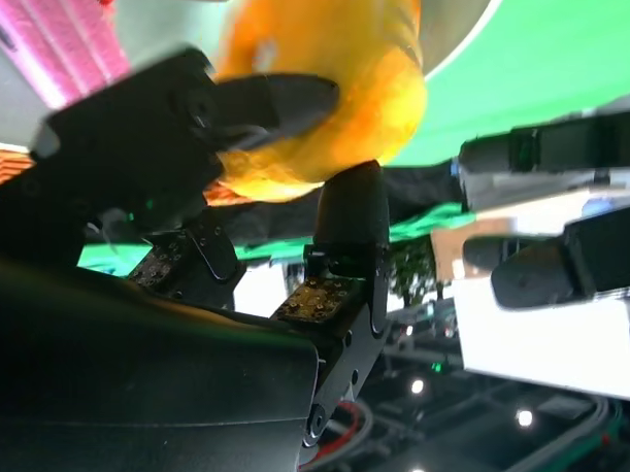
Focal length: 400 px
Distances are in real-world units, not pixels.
Query: Find the distance between point (476,182) and point (423,297). Roughly is fine. Use a full sentence.
Result: The distance from point (476,182) to point (423,297) is 281 cm.
Query: How far from the camera would you say point (453,127) is? Roughly is fine. Use a full sentence.
Result: Point (453,127) is at a depth of 54 cm.
Query: Does the camera see point (408,333) at a greater distance than point (490,467)? Write 1 for yes and 0 for no.
Result: 1
Query: How much more distant than point (391,220) is point (476,182)? Roughly is fine. Use a full sentence.
Result: The depth of point (476,182) exceeds that of point (391,220) by 96 cm.
Query: How far is point (288,207) located from point (453,127)? Roughly is fine. Use a full sentence.
Result: Between point (288,207) and point (453,127), the distance is 56 cm.
Query: Tell me by how much point (423,297) is farther from the camera than point (288,207). Roughly is fine. Use a full sentence.
Result: Relative to the camera, point (423,297) is deeper than point (288,207) by 367 cm.
Query: Give me the direct distance from point (490,467) to point (408,333). Roughly is fine. Use a full sentence.
Result: The straight-line distance between point (490,467) and point (408,333) is 321 cm.
